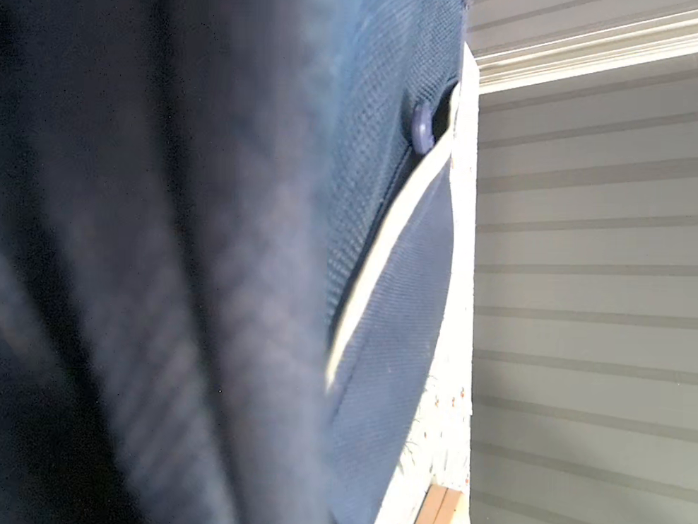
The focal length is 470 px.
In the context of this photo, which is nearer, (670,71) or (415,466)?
(415,466)

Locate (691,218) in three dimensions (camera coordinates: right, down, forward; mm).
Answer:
(391, -53, 649)

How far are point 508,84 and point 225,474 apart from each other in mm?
807

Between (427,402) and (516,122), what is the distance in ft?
1.46

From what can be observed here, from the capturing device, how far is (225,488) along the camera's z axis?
0.06 meters

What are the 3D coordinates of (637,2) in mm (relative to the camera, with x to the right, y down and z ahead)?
(346, -302, 644)

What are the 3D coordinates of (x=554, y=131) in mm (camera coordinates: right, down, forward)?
(283, -177, 736)

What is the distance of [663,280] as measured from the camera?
0.65 meters

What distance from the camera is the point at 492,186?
0.76m

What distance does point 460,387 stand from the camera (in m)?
0.62

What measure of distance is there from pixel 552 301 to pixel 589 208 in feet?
0.41

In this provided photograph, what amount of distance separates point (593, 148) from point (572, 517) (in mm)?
432

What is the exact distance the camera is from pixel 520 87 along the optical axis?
77.0 centimetres

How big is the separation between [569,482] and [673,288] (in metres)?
0.25

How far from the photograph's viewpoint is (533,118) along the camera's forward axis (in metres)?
0.75

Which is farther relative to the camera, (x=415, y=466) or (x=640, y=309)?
(x=640, y=309)

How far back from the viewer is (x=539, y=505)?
0.66m

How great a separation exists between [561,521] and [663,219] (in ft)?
1.18

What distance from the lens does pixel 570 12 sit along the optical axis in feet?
2.18

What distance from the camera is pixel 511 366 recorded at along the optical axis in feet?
2.31
